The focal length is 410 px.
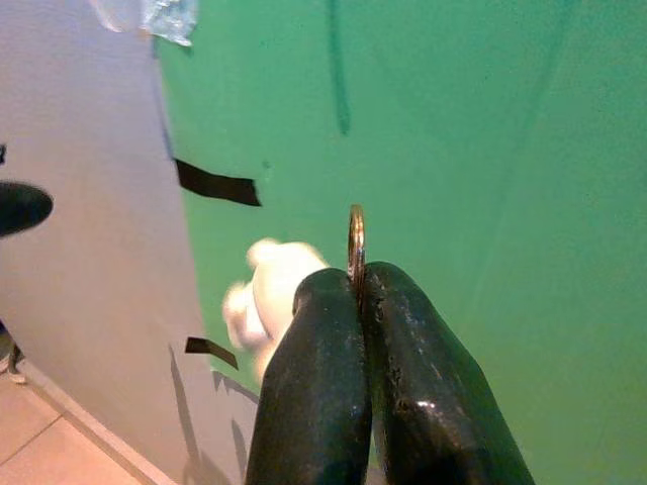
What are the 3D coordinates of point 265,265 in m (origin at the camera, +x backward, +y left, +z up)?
(-0.132, 0.018, -0.009)

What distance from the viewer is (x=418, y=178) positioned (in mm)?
160

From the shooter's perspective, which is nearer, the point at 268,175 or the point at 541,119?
the point at 541,119

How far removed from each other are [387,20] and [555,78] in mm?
58

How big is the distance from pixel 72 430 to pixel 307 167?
3.165 ft

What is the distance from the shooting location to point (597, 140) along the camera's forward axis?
0.405ft

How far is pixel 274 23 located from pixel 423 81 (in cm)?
6.6

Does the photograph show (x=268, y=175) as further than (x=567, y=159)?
Yes

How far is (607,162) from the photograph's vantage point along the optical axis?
12.5 centimetres

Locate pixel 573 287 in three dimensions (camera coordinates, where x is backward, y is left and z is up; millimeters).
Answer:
(-147, -92, -19)

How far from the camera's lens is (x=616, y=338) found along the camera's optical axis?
0.15 meters

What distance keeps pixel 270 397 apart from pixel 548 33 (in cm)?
12.6

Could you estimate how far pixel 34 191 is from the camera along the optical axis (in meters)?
0.18

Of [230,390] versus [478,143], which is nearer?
[478,143]

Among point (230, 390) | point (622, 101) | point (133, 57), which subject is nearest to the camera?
point (622, 101)

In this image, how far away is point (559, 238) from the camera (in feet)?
0.47

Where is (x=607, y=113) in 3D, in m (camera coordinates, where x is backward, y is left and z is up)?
(-0.119, -0.085, 0.036)

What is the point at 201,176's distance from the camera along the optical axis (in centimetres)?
23.4

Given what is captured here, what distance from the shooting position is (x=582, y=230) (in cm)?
13.7

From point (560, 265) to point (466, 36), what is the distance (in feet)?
0.28

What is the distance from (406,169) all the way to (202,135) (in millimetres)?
116

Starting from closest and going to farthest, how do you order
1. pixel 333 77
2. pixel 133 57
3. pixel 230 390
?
pixel 333 77
pixel 133 57
pixel 230 390

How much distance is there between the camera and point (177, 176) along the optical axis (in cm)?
25.4
